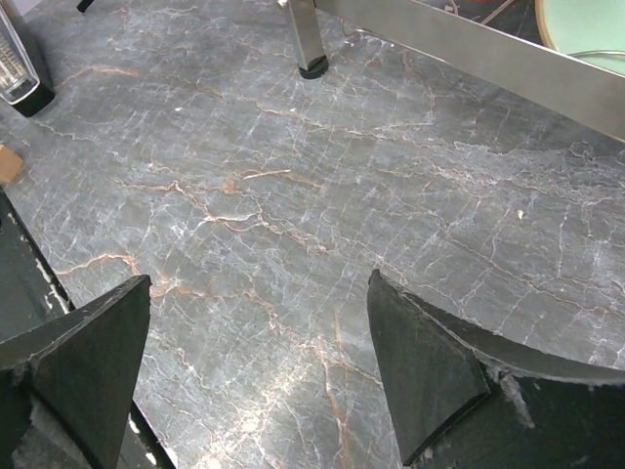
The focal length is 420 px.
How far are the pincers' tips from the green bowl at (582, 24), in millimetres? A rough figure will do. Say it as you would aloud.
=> two hundred three millimetres
